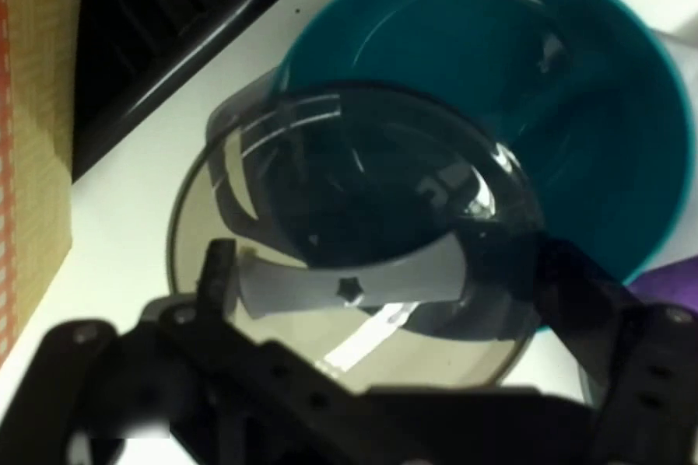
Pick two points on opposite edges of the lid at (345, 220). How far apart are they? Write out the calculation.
Real size ≈ 10.8 cm
Edge pixels: (206, 148), (537, 319)
Size in the image = √((537 − 206)² + (319 − 148)²) = 373 px
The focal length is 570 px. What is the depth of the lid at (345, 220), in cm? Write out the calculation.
Distance from the camera = focal length × real size ÷ size in the image = 570 × 10.8 ÷ 373 = 16.5 cm
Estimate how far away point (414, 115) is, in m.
0.155
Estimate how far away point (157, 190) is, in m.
0.285
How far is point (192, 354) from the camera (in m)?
0.105
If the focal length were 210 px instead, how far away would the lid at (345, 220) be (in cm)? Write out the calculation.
Distance from the camera = focal length × real size ÷ size in the image = 210 × 10.8 ÷ 373 = 6.1 cm
